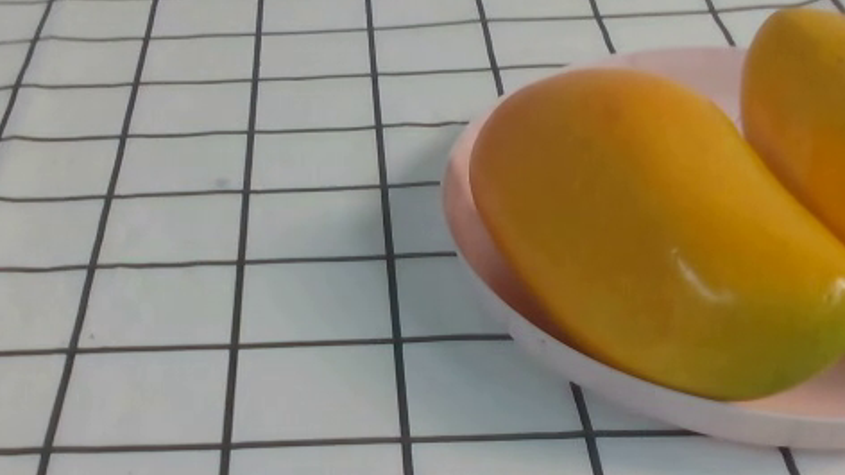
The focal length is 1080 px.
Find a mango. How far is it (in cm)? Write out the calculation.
Position in the image: (654, 235)
Edge pixels: (561, 330), (754, 154)
Span in the image = √((754 - 561)² + (330 - 154)²) = 261 px
Real span ≈ 6.5 cm
Depth = focal length × real span / span in the image = 1080 × 6.5 / 261 = 26.9 cm
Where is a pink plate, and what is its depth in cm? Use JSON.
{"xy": [842, 409], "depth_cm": 28.6}
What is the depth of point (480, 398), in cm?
30.1
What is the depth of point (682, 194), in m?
0.262
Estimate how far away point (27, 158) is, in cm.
40.6
